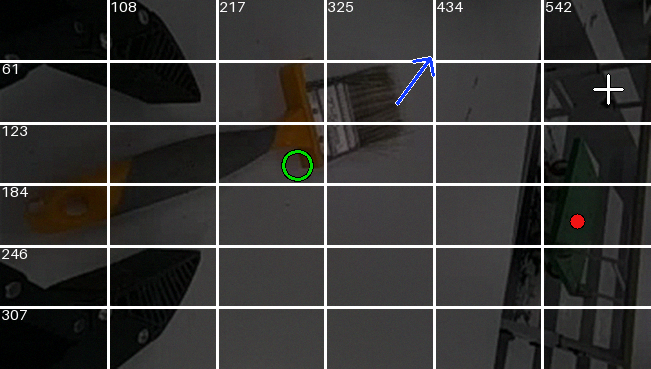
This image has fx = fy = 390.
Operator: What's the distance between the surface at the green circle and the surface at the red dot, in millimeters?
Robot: 2653
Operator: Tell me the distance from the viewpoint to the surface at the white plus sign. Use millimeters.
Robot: 3506
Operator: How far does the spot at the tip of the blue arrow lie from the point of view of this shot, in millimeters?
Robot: 345
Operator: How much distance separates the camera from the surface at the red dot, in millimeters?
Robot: 2383
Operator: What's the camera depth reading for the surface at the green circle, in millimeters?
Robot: 248
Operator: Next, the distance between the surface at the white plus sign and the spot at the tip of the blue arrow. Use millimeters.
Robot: 4085
